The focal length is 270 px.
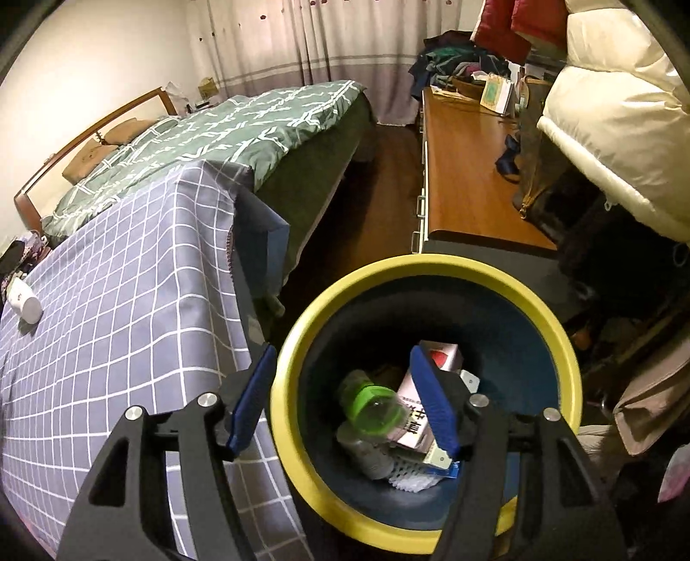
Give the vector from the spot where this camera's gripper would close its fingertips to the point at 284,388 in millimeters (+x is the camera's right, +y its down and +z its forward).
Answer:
(-39, 33, 33)

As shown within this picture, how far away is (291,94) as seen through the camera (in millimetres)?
1379

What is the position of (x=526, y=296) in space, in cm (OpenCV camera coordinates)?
(15.6, 1.2, 18.5)

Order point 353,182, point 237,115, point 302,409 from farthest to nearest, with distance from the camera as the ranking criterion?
point 353,182 → point 237,115 → point 302,409

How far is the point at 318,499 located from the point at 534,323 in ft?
0.69

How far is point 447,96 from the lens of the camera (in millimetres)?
1143

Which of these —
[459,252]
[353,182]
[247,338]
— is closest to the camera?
[247,338]

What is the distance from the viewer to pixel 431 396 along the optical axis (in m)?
0.09

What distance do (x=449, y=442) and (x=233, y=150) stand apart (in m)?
0.92

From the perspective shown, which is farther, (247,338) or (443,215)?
(443,215)

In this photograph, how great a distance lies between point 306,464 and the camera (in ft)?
0.43

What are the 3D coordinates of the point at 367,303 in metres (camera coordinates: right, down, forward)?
(0.021, 0.018, 0.231)

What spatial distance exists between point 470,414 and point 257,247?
1.345 feet

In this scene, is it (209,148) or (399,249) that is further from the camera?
(399,249)

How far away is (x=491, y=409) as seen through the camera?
0.07 metres

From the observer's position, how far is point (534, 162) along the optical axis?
0.36m

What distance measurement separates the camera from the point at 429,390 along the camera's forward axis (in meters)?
0.09

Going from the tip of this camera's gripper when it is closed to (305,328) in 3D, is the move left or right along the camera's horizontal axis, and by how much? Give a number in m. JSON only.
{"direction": "left", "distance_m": 0.028}

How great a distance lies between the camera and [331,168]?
1132 millimetres

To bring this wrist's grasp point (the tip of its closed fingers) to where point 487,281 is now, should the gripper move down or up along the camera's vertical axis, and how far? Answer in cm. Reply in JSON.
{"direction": "up", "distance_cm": 3.7}

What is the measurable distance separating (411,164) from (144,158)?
1870 mm

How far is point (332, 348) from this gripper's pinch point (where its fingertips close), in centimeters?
9.9

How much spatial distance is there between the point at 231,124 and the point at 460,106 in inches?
45.67

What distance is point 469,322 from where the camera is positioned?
241mm

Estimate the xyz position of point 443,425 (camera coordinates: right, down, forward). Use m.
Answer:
(0.033, 0.047, 0.073)

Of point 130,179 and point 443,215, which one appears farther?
point 130,179

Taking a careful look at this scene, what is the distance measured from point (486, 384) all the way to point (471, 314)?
0.322 ft
